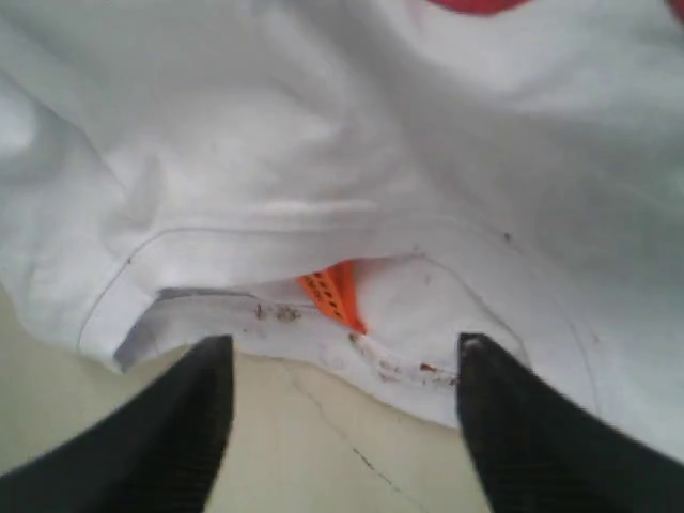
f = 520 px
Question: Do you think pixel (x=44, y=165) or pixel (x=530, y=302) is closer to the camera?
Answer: pixel (x=530, y=302)

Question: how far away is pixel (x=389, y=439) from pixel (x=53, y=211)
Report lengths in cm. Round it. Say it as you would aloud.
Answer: sixteen centimetres

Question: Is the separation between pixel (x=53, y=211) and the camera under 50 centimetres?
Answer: yep

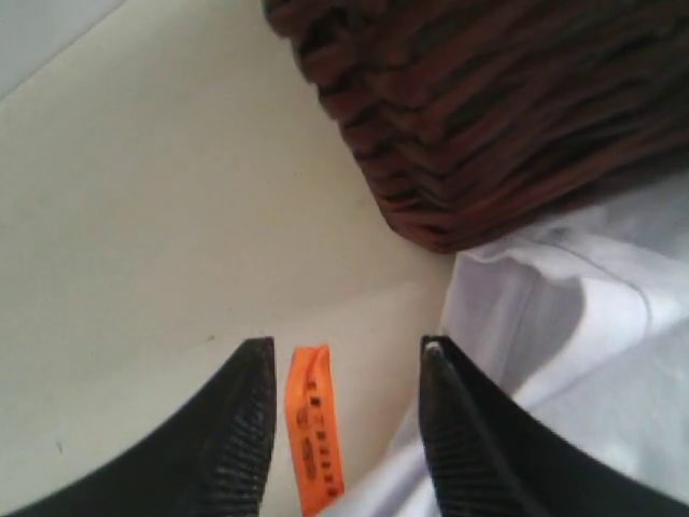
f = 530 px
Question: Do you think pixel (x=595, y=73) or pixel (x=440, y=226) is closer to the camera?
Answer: pixel (x=595, y=73)

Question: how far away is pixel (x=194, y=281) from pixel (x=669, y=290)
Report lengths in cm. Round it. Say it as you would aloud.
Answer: eighteen centimetres

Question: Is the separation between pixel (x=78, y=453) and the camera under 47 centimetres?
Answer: yep

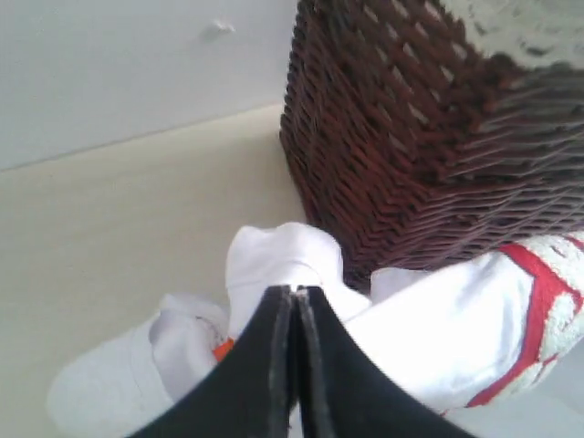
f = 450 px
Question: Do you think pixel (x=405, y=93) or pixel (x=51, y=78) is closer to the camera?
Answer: pixel (x=405, y=93)

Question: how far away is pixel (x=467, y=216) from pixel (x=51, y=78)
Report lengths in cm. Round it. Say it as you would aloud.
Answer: thirty-six centimetres

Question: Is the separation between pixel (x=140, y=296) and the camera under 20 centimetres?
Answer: nope

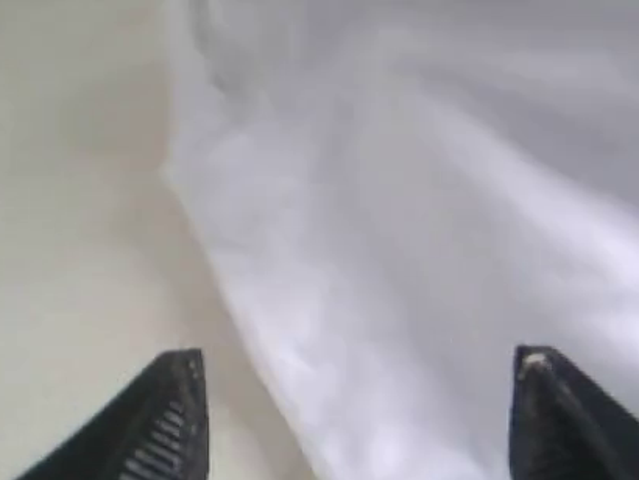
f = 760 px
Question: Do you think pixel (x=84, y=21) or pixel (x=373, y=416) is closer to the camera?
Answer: pixel (x=373, y=416)

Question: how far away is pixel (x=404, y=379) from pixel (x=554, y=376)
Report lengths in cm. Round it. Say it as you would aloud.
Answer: eleven centimetres

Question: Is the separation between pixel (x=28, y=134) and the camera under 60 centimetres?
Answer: yep

